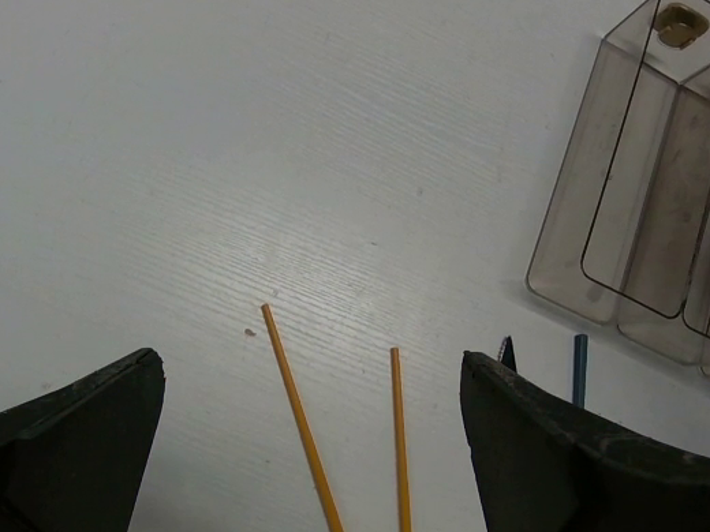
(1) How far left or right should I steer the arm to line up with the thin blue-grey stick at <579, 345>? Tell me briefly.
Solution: Just about 18.4 centimetres to the right.
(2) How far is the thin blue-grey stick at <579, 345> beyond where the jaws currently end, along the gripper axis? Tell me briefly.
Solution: 13.7 centimetres.
